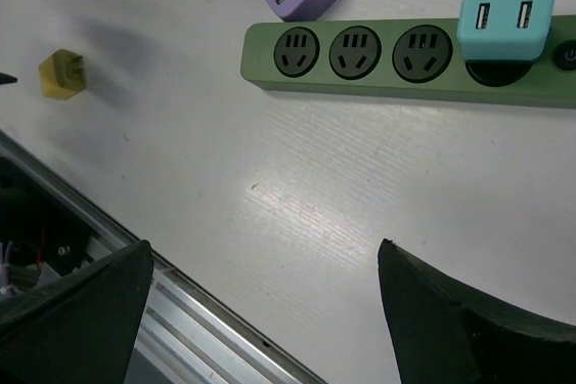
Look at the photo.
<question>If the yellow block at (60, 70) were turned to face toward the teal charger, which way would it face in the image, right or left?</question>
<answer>Right.</answer>
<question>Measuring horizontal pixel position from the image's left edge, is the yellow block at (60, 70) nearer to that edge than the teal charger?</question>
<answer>Yes.</answer>
